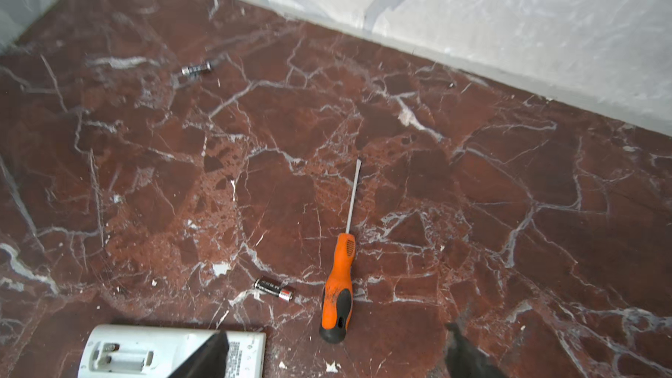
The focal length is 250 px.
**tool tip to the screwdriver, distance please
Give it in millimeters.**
153

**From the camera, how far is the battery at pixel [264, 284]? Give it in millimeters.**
274

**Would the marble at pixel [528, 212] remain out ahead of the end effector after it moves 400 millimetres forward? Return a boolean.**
false

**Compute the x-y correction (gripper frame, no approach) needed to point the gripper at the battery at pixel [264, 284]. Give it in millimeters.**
72 left, then 110 down

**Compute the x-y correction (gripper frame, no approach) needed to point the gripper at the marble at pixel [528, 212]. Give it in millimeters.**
226 right, then 53 down

